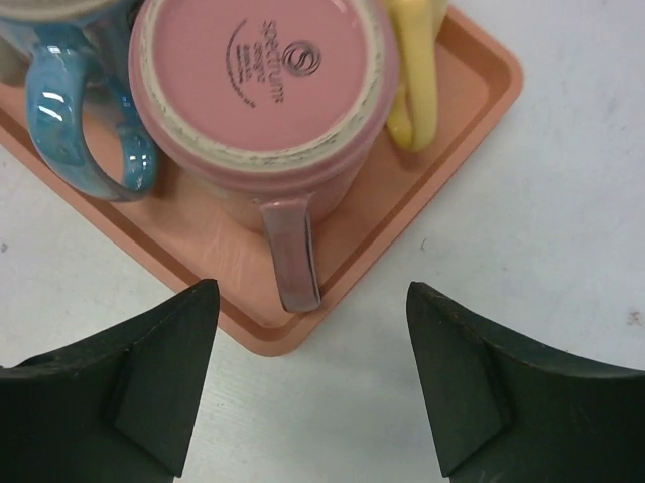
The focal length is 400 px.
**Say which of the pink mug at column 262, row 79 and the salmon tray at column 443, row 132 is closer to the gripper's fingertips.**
The pink mug.

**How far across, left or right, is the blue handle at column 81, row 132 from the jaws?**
Left: 0.085 meters.

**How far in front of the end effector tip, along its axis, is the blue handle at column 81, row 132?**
Approximately 0.041 meters.

